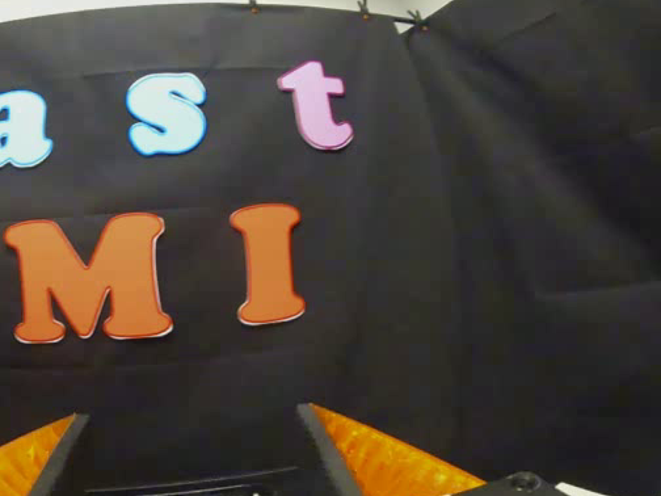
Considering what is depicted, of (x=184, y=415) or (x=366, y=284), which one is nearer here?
(x=184, y=415)

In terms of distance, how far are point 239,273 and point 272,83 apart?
0.620 meters

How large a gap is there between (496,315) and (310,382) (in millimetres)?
540

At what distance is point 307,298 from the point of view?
1.057 metres

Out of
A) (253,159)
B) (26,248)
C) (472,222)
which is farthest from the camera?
(472,222)

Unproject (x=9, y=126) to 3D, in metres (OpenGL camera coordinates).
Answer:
(-0.798, 0.375, -0.839)

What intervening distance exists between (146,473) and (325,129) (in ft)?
3.793

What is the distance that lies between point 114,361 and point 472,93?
1.306m

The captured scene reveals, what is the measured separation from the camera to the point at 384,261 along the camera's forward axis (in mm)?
1152

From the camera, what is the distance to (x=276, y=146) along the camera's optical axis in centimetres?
109.2

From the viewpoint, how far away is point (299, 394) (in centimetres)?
102.6

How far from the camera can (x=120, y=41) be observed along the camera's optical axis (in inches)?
39.18

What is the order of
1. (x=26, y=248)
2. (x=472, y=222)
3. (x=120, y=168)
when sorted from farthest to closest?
(x=472, y=222), (x=120, y=168), (x=26, y=248)

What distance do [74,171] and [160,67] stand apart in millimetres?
420

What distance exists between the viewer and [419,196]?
4.027ft

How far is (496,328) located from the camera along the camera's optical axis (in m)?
1.109

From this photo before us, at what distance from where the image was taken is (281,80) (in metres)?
1.141

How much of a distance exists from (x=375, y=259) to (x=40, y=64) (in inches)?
44.21

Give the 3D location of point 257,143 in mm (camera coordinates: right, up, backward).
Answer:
(-178, 309, -1073)

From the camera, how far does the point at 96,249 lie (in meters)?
0.881

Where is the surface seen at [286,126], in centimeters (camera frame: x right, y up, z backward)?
(-10.4, 37.3, -111.6)

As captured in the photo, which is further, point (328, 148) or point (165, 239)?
point (328, 148)

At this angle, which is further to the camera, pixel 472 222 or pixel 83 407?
pixel 472 222
